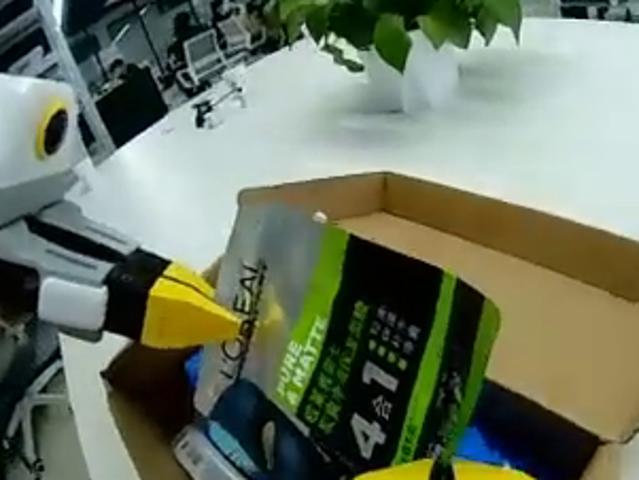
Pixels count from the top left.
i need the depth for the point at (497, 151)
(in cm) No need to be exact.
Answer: 48
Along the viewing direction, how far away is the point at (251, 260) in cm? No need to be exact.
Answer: 21
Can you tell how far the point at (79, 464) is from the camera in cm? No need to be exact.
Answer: 143
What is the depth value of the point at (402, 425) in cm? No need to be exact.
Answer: 13
